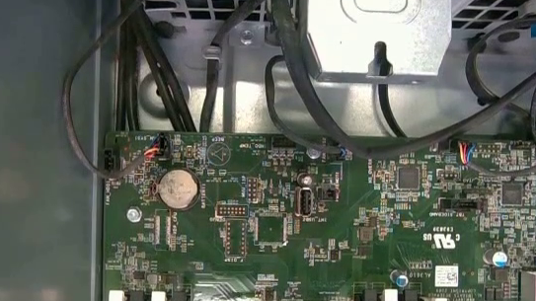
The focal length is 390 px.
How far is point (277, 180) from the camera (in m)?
0.21
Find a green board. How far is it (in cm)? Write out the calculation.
Pixel: (419, 216)
Opposite edges: (103, 266), (518, 275)
Span in pixels = sqrt((518 - 103)^2 + (275 - 266)^2) = 415 px
True span: about 22.4 cm
Depth = focal length * true span / span in pixels = 390 * 22.4 / 415 = 21.1 cm
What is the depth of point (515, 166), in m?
0.21
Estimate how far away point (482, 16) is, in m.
0.20
